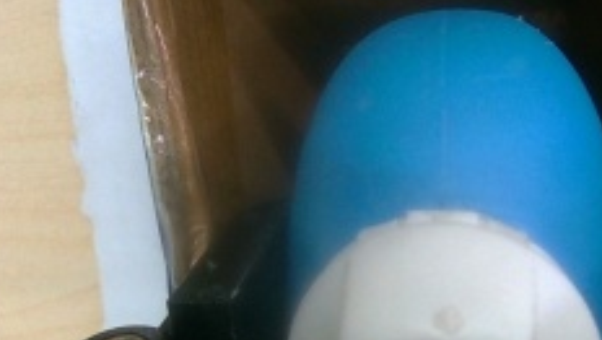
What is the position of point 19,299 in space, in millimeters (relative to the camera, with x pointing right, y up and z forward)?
(-149, -71, 323)

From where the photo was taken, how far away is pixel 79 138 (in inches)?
11.72

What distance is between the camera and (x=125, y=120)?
0.944 ft

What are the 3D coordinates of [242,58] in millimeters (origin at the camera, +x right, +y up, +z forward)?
(-11, 23, 123)

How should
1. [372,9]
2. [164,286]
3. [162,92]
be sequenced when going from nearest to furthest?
[162,92], [372,9], [164,286]

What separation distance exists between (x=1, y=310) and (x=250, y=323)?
30.1cm

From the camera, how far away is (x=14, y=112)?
12.43 inches

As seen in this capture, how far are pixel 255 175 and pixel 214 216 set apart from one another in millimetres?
34

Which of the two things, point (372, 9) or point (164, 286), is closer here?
point (372, 9)

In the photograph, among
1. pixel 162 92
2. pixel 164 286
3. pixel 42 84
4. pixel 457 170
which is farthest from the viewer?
pixel 42 84

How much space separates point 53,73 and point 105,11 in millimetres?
45

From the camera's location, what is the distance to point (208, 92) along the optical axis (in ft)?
0.347

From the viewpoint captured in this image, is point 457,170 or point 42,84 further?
point 42,84

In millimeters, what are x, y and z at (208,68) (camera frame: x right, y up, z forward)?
(-16, 18, 107)

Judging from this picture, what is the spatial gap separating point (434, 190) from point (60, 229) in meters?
0.282

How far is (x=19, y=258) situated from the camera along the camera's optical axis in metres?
0.321

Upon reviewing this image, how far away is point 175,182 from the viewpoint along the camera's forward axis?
95mm

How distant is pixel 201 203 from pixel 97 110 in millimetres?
227

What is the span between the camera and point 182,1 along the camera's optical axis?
10.0cm

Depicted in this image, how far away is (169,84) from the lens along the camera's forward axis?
0.306 ft

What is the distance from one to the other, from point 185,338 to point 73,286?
262 millimetres

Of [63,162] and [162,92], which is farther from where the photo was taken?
[63,162]

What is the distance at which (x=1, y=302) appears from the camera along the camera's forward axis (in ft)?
1.075
